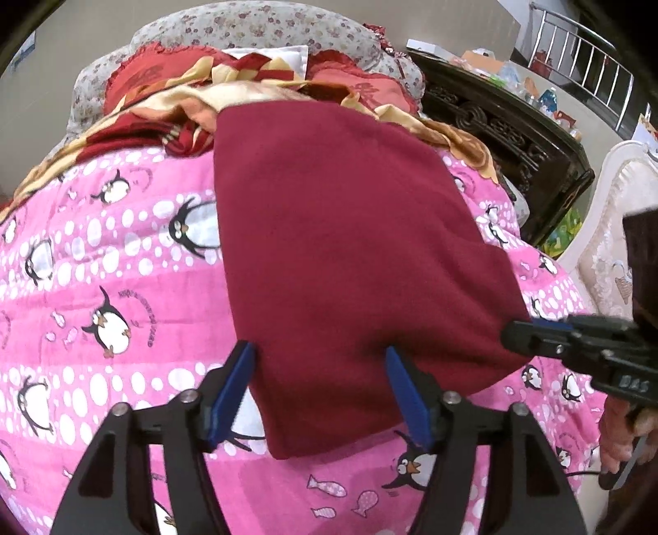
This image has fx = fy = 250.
depth at the cloth at (349, 247): 0.12 m.
dist the pink quilt at (102, 288) to pixel (257, 203): 0.16 m.
the pink quilt at (102, 288) depth: 0.15 m.
proximity winner pixel (286, 187) vs pixel (168, 149): Pixel (286, 187).
distance from camera to pixel (287, 390): 0.11 m.
pixel (511, 197) depth: 0.51 m.
